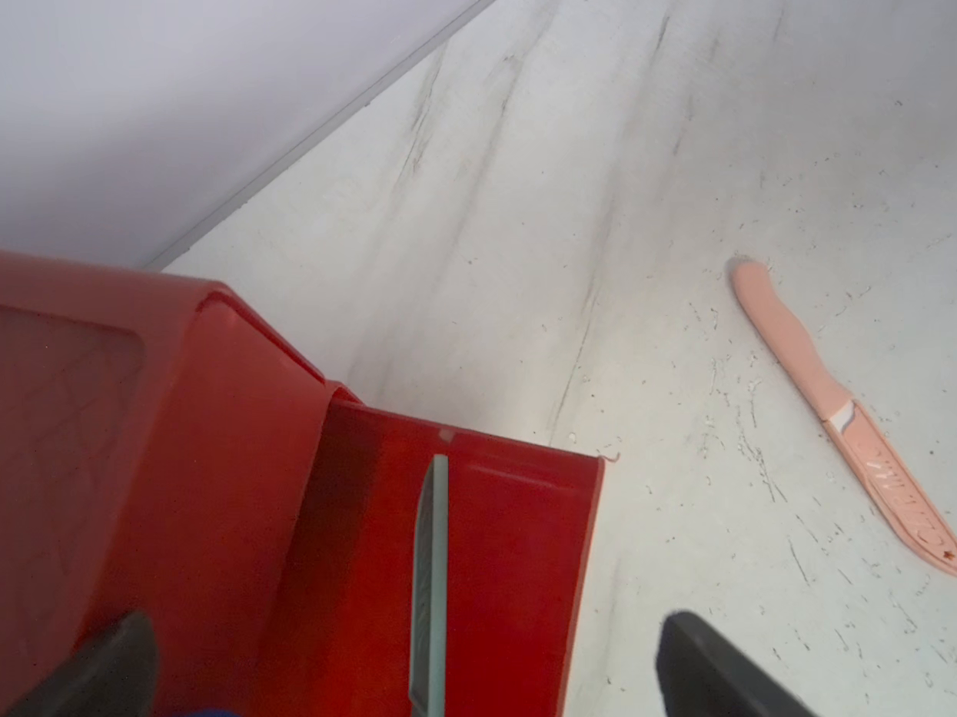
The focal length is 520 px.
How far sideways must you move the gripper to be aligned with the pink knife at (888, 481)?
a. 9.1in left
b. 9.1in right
b
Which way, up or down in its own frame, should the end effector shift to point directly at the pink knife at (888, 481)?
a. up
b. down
b
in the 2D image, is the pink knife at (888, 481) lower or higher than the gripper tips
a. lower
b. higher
b
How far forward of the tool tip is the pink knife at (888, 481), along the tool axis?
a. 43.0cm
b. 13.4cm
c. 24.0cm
b
